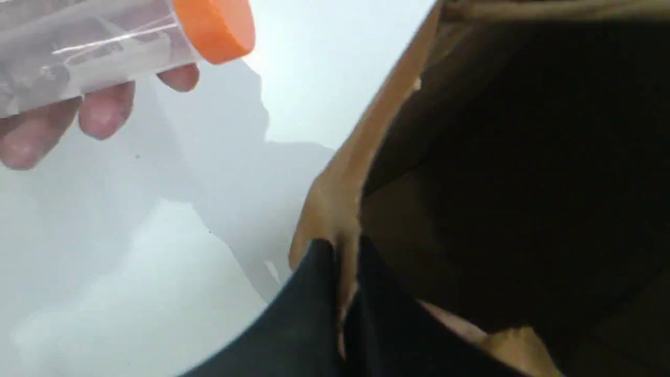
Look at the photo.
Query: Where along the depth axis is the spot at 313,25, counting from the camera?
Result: 14.2 inches
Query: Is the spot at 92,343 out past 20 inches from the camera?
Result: no
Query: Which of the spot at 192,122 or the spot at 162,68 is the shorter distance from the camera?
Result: the spot at 162,68
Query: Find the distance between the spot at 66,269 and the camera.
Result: 14.0 inches
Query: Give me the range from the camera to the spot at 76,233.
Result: 14.1 inches
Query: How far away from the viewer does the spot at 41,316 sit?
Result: 13.9 inches
